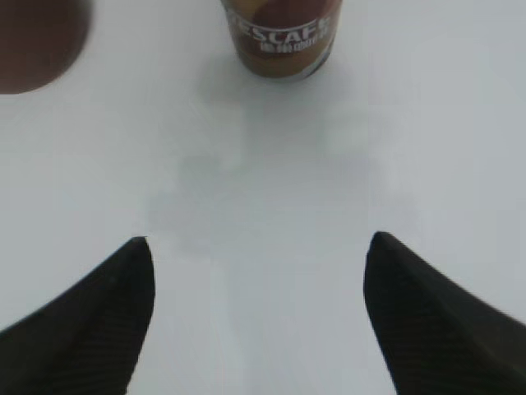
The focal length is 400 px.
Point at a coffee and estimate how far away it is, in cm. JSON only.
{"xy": [283, 37], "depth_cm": 17.8}
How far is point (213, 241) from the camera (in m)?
0.228
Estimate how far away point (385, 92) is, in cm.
23.0
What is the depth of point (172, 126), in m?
0.237
